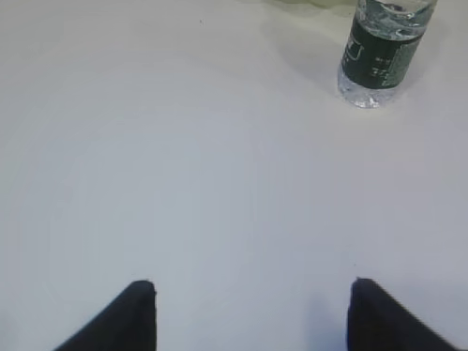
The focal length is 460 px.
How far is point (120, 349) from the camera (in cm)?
9.0
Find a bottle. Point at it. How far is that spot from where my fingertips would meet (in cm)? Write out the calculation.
Where the fingertips would meet: at (252, 312), depth: about 12.0 cm
Bottle: at (395, 9), depth: about 34.6 cm
Ahead = object depth - fingertip depth = 34.6 - 12.0 = 22.6 cm
Right of the fingertips: about 11.0 cm
Down from the fingertips: about -16.7 cm
Straight-line distance = sqrt(ahead^2 + right^2 + down^2) = sqrt(22.6^2 + 11.0^2 + (-16.7)^2) = 30.2 cm
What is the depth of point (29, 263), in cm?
33.7
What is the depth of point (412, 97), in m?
0.443
